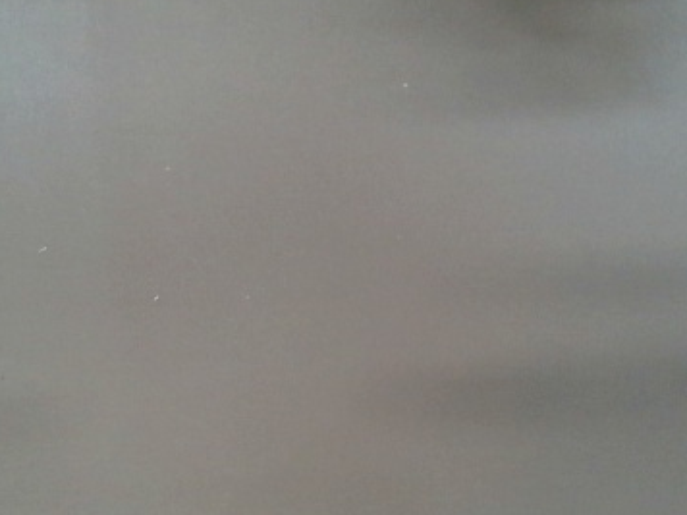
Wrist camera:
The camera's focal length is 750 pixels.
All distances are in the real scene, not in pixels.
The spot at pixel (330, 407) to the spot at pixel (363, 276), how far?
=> It's about 4.1 in.
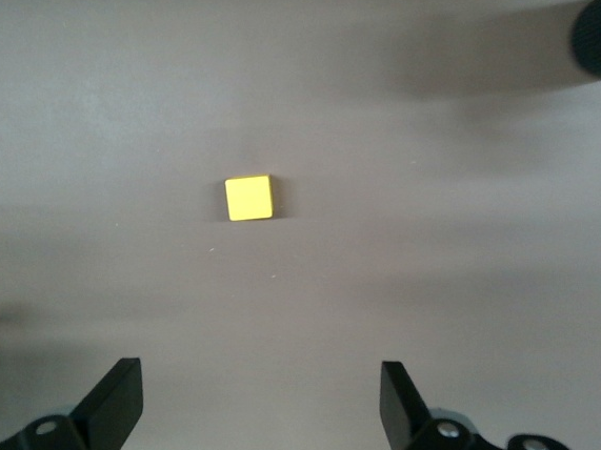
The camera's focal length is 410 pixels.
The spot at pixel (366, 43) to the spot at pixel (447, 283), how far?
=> It's about 12.9 in.
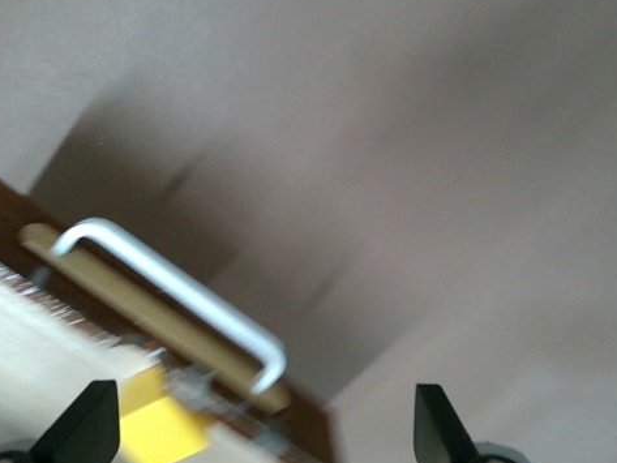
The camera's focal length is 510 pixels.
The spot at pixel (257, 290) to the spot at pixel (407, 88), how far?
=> It's about 9.0 in.
